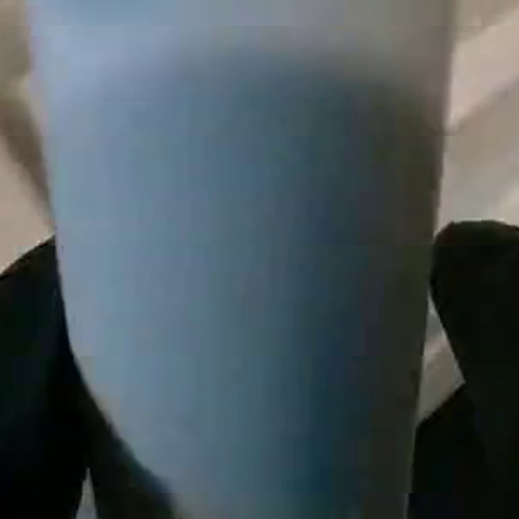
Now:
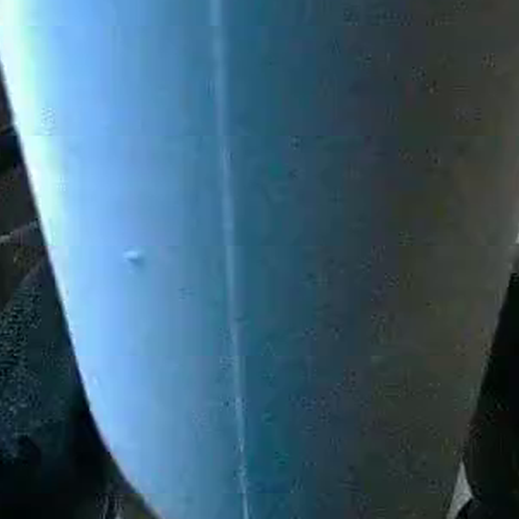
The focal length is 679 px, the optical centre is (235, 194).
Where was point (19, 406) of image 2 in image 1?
on the gripper
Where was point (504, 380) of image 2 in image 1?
on the gripper
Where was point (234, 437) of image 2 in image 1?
moved
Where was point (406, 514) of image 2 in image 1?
on the gripper
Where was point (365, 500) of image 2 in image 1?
on the gripper
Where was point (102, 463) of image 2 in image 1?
on the gripper
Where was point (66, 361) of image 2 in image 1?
on the gripper
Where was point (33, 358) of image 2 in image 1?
on the gripper
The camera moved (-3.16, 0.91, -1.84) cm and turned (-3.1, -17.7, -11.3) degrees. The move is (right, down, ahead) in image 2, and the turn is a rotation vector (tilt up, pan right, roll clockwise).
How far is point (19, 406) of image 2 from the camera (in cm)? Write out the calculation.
Same point in image 1: it moves with the camera, so can't triangulate
Depth by eye ~ 6.5 cm
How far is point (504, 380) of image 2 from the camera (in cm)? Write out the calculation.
Same point in image 1: it moves with the camera, so can't triangulate
Depth by eye ~ 7.5 cm
